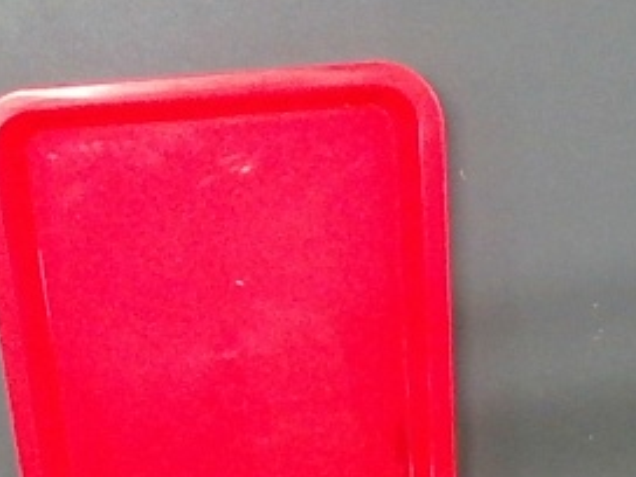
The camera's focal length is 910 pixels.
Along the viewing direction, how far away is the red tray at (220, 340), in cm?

Around 55.4 centimeters.

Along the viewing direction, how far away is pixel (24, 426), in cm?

Around 54.0 centimeters.

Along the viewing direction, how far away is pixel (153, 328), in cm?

Around 55.1 centimeters.

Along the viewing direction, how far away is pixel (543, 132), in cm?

Around 54.0 centimeters.

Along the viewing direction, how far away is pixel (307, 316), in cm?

Around 55.2 centimeters.

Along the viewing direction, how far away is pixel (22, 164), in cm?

Around 52.8 centimeters.

